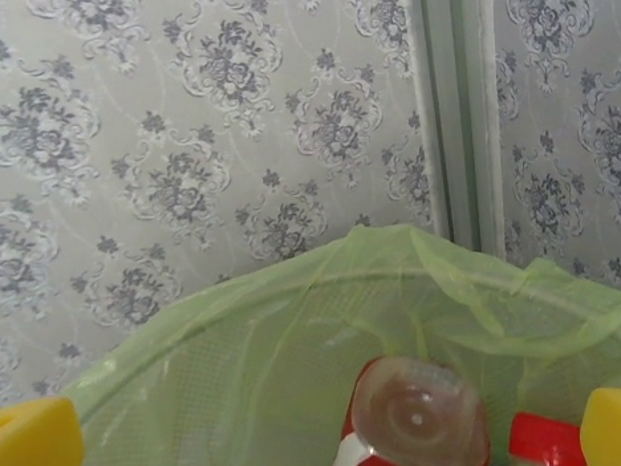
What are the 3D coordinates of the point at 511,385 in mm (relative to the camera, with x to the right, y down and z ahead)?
(90, 68, 230)

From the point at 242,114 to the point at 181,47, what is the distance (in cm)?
5.5

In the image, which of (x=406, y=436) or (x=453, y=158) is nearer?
(x=406, y=436)

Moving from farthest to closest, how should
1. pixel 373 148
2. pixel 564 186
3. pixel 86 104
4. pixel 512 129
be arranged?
1. pixel 373 148
2. pixel 512 129
3. pixel 564 186
4. pixel 86 104

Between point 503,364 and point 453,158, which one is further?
point 453,158

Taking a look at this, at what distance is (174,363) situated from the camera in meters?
0.236

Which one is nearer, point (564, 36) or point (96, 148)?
point (564, 36)

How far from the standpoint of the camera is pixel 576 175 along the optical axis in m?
0.305

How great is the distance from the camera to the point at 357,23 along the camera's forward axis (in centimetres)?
33.0

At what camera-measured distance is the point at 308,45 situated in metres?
0.325

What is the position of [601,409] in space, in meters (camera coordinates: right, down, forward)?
(0.050, 0.030, 0.087)

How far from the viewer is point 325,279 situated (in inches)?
9.67

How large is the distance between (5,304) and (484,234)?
1.140ft

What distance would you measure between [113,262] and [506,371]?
0.251 m

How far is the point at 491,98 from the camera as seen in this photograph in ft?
1.129

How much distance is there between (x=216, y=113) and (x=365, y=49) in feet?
0.351

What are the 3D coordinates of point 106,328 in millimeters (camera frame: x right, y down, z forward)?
(-143, 67, 367)

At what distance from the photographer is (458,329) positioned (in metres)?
0.233

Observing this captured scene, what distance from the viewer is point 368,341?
257 mm

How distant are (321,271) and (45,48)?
18.9 cm

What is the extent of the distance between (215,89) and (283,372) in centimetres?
17.3

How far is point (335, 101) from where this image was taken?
13.77 inches

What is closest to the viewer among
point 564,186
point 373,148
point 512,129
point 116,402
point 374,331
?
point 116,402
